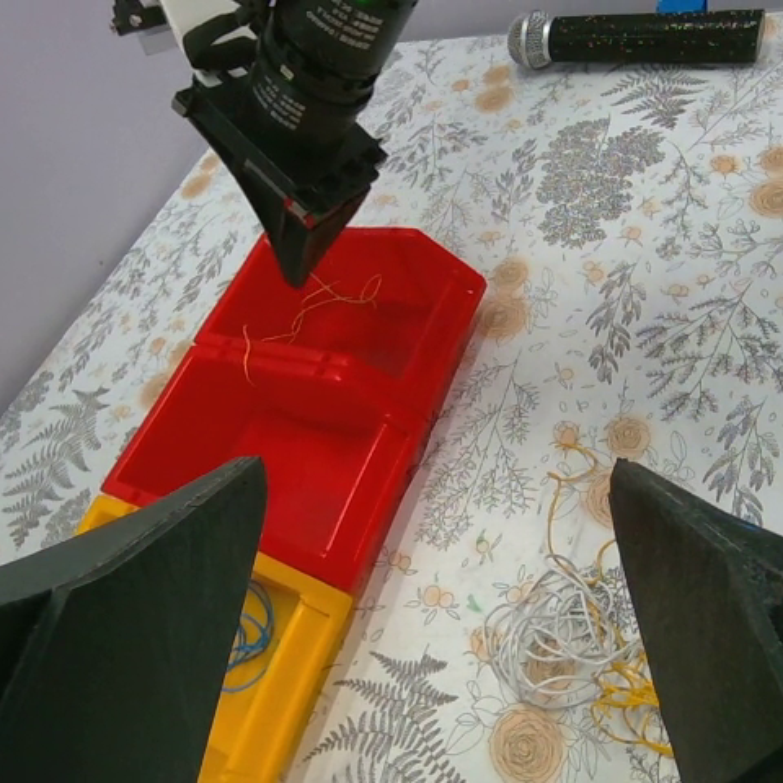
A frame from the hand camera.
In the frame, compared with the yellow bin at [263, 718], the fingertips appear higher.
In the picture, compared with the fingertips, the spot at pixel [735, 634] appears lower.
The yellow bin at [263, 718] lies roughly 265 mm from the fingertips.
